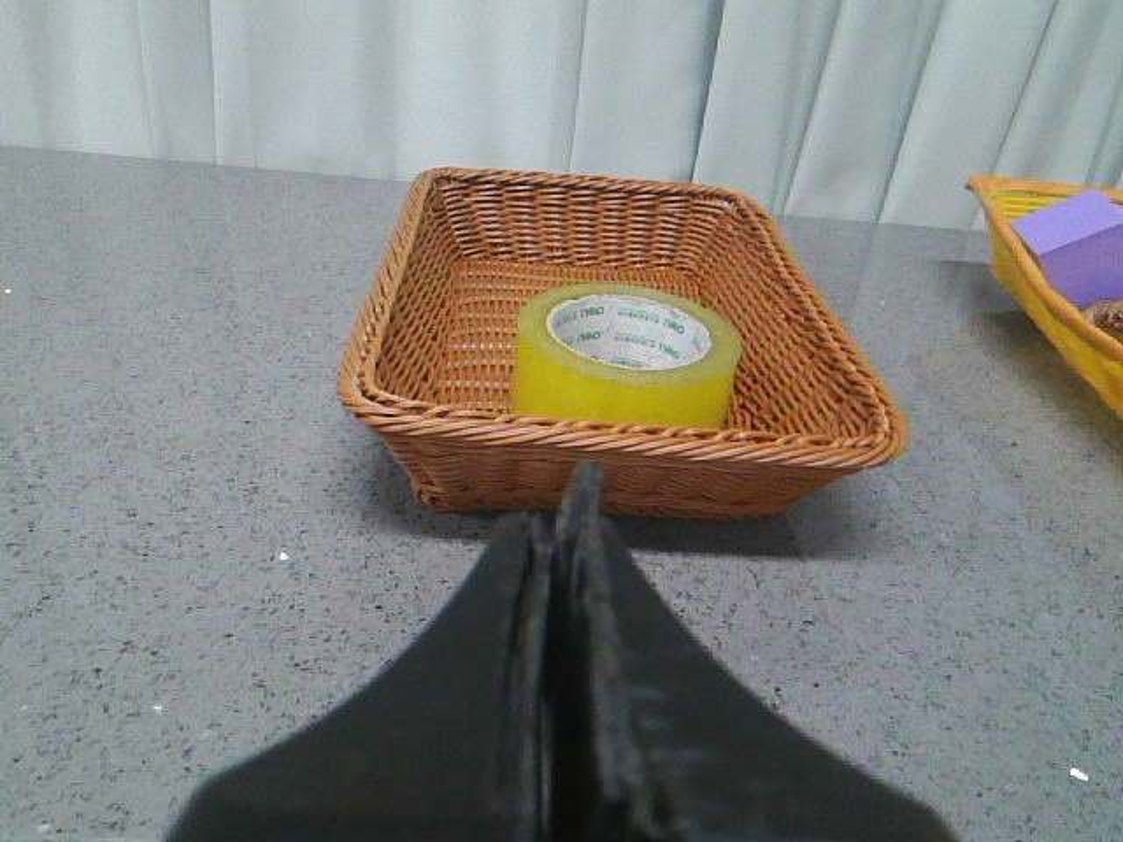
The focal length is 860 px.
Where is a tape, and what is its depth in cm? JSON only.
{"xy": [590, 372], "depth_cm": 37.9}
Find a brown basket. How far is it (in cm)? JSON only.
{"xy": [485, 237], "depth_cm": 62.2}
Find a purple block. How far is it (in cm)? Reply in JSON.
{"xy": [1074, 235], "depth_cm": 58.9}
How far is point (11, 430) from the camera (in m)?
0.408
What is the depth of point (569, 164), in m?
0.798
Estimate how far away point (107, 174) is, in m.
0.731
